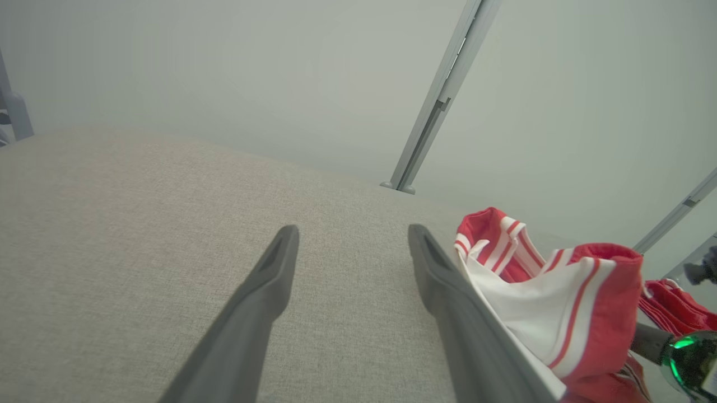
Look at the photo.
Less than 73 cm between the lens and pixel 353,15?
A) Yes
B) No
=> A
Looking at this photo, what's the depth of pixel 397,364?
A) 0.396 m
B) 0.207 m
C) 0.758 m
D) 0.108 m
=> B
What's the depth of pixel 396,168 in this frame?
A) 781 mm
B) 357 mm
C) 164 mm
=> A
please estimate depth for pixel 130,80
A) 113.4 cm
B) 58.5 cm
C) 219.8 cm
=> B
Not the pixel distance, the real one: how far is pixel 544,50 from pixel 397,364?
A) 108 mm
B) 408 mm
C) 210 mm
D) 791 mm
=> D
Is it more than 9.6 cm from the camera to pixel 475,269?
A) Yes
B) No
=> A
